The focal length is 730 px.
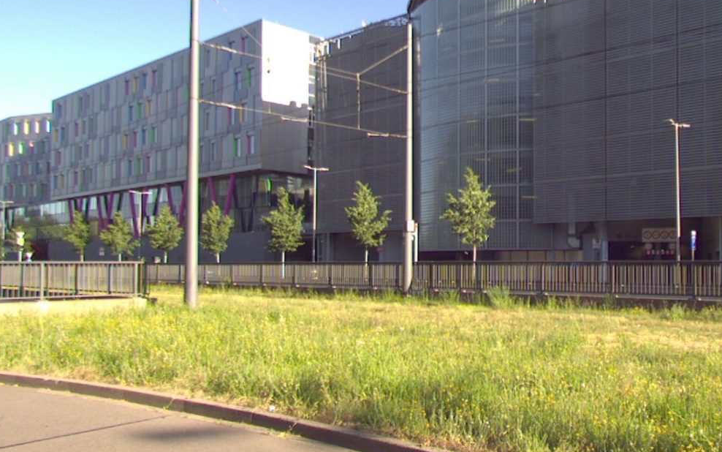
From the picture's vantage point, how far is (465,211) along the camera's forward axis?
4523 centimetres

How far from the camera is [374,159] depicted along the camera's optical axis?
223 feet

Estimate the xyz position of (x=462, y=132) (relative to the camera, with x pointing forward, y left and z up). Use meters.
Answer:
(58.40, -8.35, 7.34)

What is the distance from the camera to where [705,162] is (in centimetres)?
4381

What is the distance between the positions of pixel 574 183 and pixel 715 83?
13.4 metres

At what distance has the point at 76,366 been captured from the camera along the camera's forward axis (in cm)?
966

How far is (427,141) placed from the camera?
62212 millimetres

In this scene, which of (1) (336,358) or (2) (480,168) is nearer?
(1) (336,358)

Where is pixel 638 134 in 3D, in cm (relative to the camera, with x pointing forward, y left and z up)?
(4740, -1878, 602)

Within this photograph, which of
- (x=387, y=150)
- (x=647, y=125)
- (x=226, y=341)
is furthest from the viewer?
(x=387, y=150)

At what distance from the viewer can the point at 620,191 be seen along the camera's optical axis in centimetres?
4830

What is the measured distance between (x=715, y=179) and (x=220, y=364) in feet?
139

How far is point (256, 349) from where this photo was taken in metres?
10.6

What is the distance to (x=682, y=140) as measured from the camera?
4614 centimetres

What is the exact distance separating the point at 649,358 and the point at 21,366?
846 centimetres

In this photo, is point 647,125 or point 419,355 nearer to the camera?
point 419,355

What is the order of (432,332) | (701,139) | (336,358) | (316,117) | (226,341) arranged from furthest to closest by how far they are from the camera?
1. (316,117)
2. (701,139)
3. (432,332)
4. (226,341)
5. (336,358)

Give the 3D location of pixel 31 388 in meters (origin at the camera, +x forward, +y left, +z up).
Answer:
(9.08, 3.77, -1.84)

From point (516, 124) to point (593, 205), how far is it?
8.60m

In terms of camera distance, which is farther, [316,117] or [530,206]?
[316,117]

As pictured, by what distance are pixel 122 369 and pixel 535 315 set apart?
1231 centimetres

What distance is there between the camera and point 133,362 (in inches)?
379

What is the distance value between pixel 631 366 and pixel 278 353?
15.8 ft
